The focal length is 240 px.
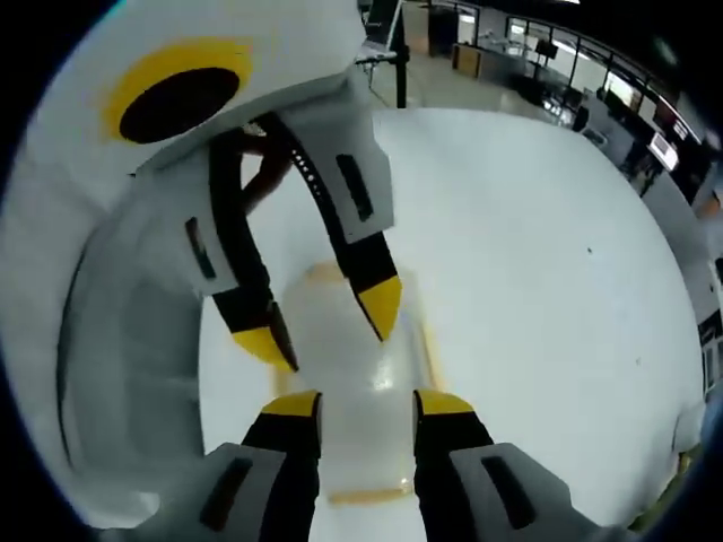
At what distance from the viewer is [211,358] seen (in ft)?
0.747

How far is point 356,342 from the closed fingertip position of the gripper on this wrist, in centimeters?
10.6

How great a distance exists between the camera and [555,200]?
0.322 meters

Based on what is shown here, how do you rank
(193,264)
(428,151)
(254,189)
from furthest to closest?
(428,151) → (254,189) → (193,264)

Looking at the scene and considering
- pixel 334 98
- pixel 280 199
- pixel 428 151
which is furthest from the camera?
pixel 428 151

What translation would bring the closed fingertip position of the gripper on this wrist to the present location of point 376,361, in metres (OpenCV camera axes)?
(0.000, 0.027, 0.093)

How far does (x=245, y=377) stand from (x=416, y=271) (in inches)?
8.81

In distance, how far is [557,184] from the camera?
346 mm

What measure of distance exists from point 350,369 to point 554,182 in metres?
0.511

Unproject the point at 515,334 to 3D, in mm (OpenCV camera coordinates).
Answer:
(165, 63, 220)

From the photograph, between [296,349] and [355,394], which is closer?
[355,394]

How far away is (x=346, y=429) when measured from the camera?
0.621ft

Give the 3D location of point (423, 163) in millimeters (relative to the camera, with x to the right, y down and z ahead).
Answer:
(99, -196, 369)

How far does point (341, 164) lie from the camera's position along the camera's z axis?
0.078m

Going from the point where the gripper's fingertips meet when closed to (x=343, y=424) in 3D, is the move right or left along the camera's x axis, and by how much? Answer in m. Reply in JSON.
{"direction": "left", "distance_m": 0.031}

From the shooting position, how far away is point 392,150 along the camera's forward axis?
15.47 inches

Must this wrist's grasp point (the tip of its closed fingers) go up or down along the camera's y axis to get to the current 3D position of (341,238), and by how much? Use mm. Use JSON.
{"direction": "up", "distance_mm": 71}

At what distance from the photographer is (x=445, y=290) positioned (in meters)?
0.252

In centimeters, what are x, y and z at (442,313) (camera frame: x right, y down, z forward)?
(8.1, 3.8, 24.0)

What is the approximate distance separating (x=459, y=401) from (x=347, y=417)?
0.491 ft

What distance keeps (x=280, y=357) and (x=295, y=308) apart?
140 millimetres

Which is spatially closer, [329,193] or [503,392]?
[329,193]

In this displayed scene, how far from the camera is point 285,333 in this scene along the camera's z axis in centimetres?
12.7

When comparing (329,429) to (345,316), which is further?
(345,316)

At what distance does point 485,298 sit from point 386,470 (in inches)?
8.14

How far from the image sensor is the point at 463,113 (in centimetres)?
49.9

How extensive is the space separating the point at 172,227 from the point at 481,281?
0.927 feet
